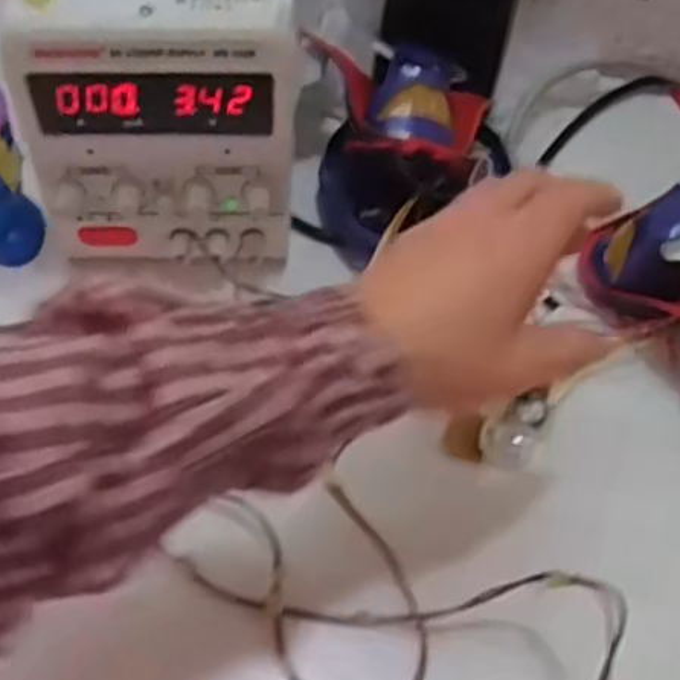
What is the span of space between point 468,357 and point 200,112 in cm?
18.6

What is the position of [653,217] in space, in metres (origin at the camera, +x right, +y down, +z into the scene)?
(0.155, -0.061, 0.460)

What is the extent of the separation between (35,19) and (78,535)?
23.0 centimetres

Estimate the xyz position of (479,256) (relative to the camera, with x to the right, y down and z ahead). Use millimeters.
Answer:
(47, -28, 311)

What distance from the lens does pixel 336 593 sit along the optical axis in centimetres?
38.9

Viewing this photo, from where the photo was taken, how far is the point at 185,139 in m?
0.417

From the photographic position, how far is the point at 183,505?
10.25 inches

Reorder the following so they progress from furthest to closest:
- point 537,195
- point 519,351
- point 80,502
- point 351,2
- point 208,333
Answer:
point 351,2
point 537,195
point 519,351
point 208,333
point 80,502

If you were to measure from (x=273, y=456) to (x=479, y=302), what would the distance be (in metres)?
0.089

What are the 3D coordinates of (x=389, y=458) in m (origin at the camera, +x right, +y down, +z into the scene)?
(0.023, 0.058, 0.428)

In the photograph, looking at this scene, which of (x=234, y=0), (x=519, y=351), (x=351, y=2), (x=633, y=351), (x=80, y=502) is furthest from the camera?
(x=351, y=2)

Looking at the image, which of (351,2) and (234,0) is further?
(351,2)

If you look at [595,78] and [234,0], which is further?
[595,78]

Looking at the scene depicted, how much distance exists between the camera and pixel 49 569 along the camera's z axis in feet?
0.792

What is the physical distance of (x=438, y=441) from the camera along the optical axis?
0.434 meters

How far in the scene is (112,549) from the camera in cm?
25.1

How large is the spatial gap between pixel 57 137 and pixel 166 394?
21.6 cm

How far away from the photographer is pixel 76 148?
0.413 metres

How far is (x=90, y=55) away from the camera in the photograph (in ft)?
1.222

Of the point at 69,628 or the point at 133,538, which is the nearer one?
the point at 133,538

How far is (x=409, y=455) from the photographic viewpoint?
43.0 cm

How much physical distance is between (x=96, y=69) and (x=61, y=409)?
0.644 feet

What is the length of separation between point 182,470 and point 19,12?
226 millimetres
